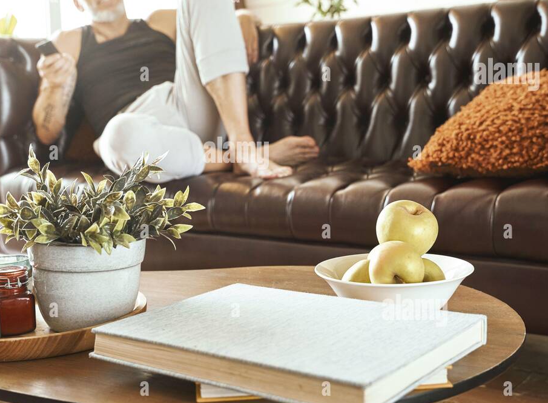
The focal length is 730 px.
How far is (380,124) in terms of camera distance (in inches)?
96.7

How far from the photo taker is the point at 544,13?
2198 mm

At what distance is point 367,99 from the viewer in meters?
2.49

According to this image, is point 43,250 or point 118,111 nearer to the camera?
point 43,250

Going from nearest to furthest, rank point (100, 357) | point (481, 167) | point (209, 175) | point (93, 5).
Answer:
point (100, 357)
point (481, 167)
point (209, 175)
point (93, 5)

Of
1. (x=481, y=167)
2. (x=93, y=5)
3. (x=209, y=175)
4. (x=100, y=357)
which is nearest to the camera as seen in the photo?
(x=100, y=357)

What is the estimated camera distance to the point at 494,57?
227 centimetres

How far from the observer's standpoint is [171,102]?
99.4 inches

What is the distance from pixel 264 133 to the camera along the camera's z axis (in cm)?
274

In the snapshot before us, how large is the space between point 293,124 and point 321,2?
6.84 ft

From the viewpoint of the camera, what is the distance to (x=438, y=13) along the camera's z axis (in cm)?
238

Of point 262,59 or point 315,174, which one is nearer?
point 315,174

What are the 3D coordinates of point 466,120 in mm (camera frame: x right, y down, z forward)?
(508, -214, 1947)

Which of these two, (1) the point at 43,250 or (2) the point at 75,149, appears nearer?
(1) the point at 43,250

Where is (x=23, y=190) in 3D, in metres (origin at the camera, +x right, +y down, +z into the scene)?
(-0.85, -0.04, 2.42)

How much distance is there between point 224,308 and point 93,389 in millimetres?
183

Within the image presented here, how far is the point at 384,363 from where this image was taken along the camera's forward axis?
0.67 m

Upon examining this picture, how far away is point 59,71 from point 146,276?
151 cm

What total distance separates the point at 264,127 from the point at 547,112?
3.78 ft

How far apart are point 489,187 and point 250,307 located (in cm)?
107

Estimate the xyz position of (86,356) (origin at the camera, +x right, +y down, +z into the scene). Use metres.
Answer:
(-0.23, 0.19, 0.88)

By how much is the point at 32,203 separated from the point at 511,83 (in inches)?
60.2

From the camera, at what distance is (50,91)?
101 inches
